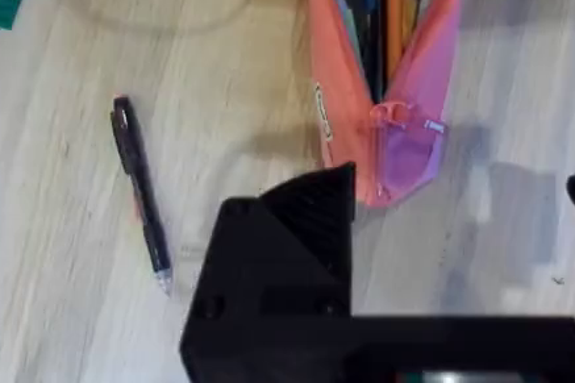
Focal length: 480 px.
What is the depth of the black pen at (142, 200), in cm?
34.4
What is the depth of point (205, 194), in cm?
34.7
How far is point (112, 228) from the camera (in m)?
0.35
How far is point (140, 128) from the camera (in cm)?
35.1
